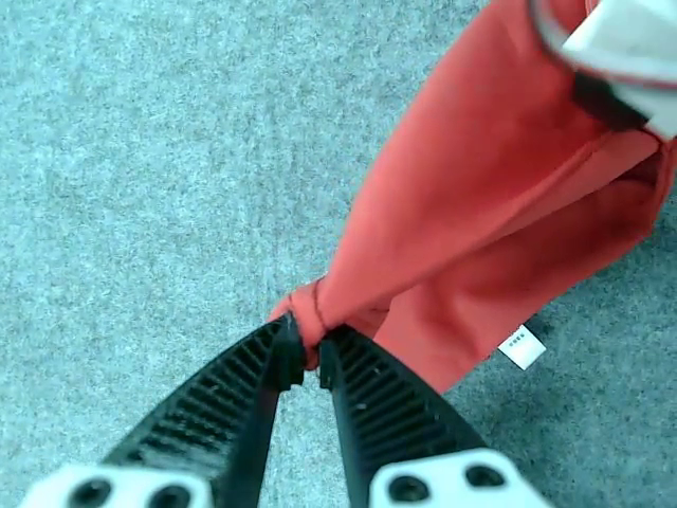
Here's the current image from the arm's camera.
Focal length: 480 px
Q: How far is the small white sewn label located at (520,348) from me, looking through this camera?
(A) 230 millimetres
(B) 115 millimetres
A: A
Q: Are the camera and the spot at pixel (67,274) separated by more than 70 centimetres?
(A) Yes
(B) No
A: B
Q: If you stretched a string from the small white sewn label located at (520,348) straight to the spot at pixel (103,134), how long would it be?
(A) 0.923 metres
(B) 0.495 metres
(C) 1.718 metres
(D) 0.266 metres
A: D
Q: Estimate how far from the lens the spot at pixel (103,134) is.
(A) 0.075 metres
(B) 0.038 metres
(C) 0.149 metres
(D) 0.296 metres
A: D
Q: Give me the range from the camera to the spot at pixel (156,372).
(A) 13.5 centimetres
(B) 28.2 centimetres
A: B
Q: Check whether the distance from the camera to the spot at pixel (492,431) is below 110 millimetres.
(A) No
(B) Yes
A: A
